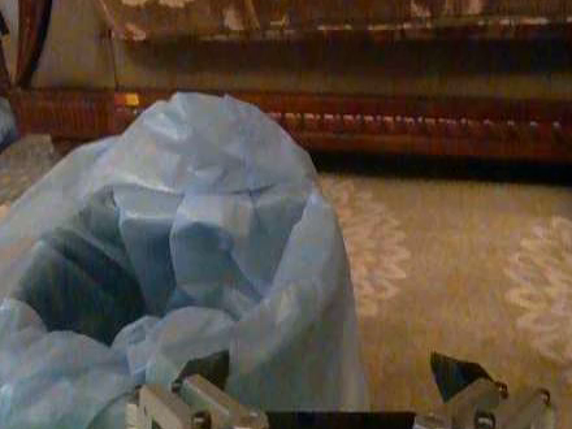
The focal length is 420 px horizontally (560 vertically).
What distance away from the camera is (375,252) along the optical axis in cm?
74.9

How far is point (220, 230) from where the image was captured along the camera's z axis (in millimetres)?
323

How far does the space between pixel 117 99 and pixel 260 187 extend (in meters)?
0.71

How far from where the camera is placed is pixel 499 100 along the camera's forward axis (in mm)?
773

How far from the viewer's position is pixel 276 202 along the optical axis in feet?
1.07

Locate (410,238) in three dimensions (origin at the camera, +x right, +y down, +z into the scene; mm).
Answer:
(231, 34, 773)

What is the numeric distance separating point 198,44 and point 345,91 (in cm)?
30.1

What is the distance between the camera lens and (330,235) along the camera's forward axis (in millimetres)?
277

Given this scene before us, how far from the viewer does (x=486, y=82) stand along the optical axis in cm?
76.8

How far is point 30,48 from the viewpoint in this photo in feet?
3.06

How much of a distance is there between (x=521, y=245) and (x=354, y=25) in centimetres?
41.6

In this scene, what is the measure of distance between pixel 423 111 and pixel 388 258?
0.23 m

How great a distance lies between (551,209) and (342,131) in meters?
0.43

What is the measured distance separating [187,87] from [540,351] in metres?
0.74

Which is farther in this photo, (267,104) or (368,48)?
(267,104)

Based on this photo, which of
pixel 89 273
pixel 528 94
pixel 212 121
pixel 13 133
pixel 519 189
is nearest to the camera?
pixel 89 273

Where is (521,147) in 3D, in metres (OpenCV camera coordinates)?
(0.449, -0.095, 0.782)

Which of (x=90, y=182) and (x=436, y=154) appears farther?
(x=436, y=154)

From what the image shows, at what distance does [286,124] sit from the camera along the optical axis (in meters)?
0.87

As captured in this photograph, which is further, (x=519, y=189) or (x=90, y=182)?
(x=519, y=189)

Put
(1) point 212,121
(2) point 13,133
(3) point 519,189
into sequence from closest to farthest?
(1) point 212,121 → (3) point 519,189 → (2) point 13,133

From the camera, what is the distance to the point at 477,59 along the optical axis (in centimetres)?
75.3

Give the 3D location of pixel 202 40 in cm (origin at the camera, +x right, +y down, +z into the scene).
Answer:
(-15.3, -23.9, 78.8)
